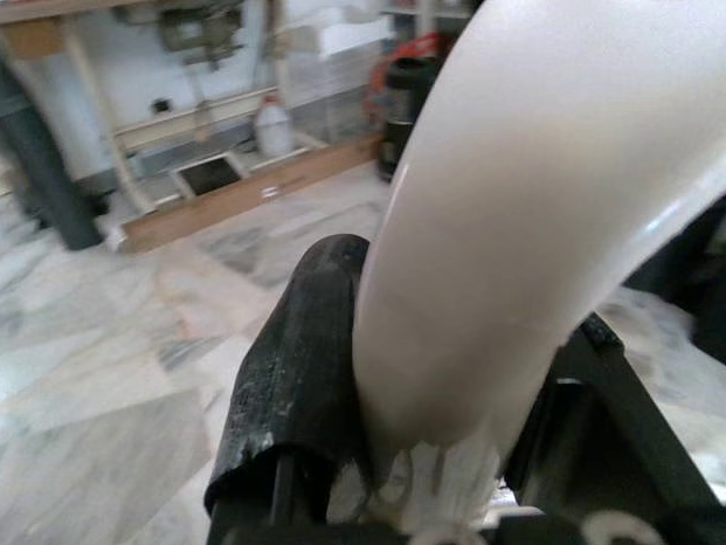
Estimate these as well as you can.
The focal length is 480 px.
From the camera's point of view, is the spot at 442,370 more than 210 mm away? no
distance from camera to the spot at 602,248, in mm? Its depth is about 80 mm.
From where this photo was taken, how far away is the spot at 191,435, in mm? Approximately 972 mm.
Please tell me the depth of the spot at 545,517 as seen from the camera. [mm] The depth is 75 mm.
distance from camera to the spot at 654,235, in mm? Roughly 82 mm from the viewpoint.
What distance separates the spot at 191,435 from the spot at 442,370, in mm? Estimated: 1000 mm.
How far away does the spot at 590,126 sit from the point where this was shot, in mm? Close to 74 mm.
